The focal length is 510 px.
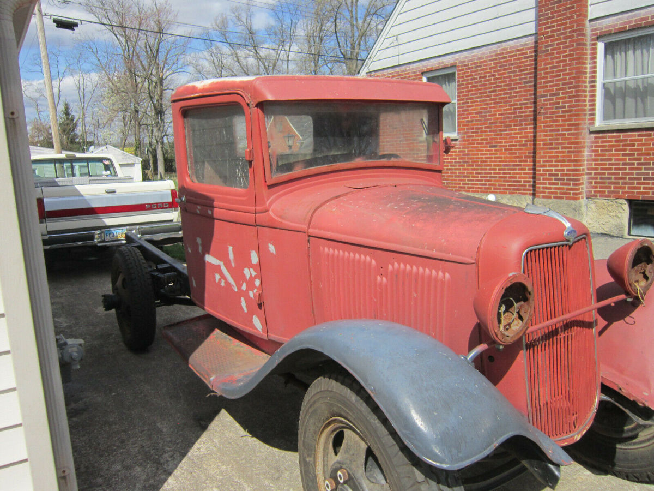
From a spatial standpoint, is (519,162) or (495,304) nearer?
(495,304)

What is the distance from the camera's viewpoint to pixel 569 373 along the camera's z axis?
7.06ft

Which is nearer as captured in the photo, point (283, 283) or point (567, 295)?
point (567, 295)

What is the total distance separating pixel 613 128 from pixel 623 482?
560 cm

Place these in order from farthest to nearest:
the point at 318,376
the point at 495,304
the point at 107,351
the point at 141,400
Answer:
the point at 107,351 → the point at 141,400 → the point at 318,376 → the point at 495,304

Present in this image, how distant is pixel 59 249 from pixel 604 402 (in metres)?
6.92

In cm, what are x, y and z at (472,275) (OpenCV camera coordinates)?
(58, 12, 201)

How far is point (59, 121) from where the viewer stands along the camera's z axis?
39844mm

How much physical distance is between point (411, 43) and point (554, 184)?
384cm

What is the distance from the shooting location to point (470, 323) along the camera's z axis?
6.67 ft

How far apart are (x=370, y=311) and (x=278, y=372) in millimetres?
546

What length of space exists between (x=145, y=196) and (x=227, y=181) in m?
4.53

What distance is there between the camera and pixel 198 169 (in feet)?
11.2

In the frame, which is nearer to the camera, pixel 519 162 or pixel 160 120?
pixel 519 162

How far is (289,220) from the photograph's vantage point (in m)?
2.72

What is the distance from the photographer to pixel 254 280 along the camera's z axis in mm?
3021

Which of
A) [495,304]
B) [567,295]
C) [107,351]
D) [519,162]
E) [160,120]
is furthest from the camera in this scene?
[160,120]

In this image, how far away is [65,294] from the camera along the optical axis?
6371mm

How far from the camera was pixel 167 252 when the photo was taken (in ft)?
19.7

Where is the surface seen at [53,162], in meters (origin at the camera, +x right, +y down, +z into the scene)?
(-4.85, -1.46, 8.98)

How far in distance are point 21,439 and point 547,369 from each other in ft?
7.08

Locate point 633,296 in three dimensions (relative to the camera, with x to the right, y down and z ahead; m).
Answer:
(1.47, 0.24, 2.43)

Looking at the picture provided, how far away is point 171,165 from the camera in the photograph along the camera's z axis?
3709 centimetres
